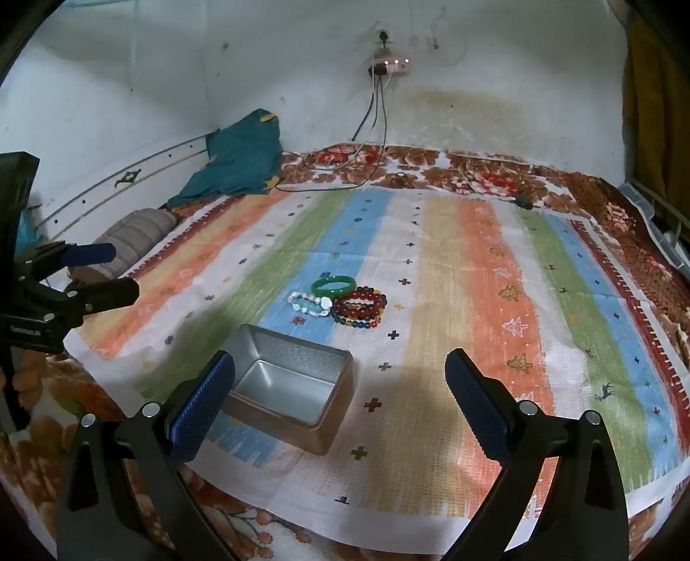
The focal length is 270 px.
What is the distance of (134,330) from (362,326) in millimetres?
413

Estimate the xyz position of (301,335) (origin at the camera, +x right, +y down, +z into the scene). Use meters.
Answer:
(-0.062, 0.076, 0.374)

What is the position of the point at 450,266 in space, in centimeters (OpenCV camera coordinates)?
(19.7, -2.9, 46.3)

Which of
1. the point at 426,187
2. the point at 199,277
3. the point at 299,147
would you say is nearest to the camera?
the point at 199,277

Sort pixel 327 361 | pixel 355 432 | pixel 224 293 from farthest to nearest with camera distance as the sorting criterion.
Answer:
pixel 224 293 → pixel 327 361 → pixel 355 432

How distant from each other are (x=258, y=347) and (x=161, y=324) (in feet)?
0.743

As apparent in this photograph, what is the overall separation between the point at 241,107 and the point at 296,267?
114.1cm

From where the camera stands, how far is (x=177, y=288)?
476 mm

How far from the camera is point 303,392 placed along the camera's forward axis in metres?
0.290

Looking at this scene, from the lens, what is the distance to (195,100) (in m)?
1.002

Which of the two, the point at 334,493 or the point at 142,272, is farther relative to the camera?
the point at 142,272

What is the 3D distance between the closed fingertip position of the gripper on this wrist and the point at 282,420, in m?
0.126

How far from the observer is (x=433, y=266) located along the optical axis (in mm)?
466

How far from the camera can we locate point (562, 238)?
0.537 metres

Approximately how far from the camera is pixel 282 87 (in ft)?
3.210

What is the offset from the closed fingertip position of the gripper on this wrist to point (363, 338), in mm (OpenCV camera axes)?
(25, 40, 230)

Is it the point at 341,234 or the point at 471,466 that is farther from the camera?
the point at 341,234

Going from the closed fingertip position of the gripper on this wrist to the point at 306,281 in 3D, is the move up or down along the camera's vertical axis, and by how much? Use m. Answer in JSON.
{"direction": "up", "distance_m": 0.037}

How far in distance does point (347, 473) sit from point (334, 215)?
1.963 feet

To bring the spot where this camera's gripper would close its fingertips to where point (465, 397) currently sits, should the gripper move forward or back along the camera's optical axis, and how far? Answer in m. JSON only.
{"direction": "back", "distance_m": 0.041}

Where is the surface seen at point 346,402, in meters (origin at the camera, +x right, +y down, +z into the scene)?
(0.003, 0.128, 0.262)

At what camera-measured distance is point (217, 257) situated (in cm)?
55.9

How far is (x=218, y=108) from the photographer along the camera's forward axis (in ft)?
3.660

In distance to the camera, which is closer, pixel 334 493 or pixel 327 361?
pixel 334 493

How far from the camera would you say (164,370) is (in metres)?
0.306

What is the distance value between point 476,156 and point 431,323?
86.8 cm

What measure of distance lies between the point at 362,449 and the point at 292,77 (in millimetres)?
1339
